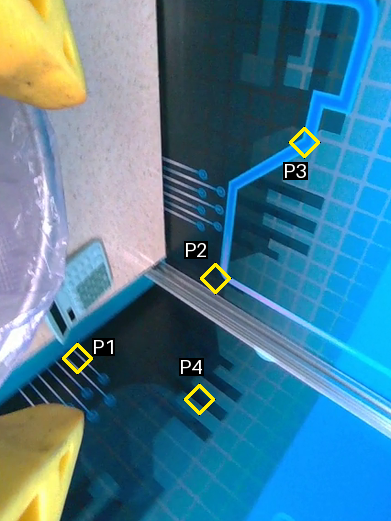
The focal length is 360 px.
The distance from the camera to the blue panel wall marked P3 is 45.8 cm.
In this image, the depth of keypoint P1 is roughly 67.5 cm.
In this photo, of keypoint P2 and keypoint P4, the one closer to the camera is keypoint P4.
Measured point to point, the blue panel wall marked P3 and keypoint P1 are 54.2 cm apart.
